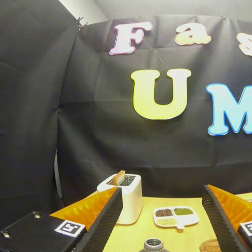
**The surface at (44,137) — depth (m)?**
0.829 m

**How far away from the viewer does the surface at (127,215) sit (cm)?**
43.2 cm

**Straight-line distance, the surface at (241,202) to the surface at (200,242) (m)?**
0.380 m

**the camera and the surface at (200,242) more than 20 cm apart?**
yes

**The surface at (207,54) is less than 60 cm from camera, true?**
no

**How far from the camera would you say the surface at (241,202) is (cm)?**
9.0 cm

